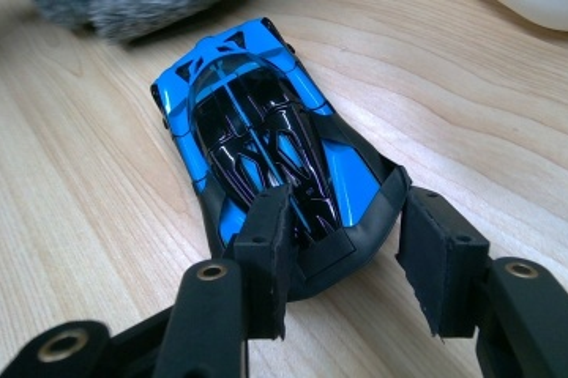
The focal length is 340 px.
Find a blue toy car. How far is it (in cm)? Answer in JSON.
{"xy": [264, 137], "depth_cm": 11.7}
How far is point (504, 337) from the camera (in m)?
0.06
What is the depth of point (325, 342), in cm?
11.9
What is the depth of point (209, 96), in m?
0.14
